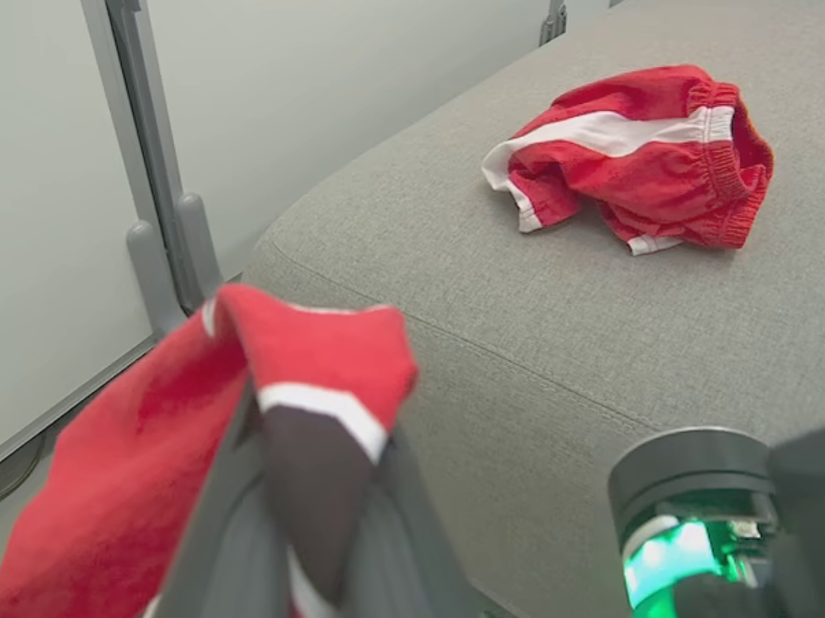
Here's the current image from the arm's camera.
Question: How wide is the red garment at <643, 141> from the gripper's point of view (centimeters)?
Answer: 12.6 centimeters

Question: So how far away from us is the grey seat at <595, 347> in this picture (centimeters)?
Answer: 42.0 centimeters

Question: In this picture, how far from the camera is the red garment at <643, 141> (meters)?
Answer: 0.454 meters

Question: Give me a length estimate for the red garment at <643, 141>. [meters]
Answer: 0.207 meters

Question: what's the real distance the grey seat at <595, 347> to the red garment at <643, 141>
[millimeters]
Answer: 150 millimeters

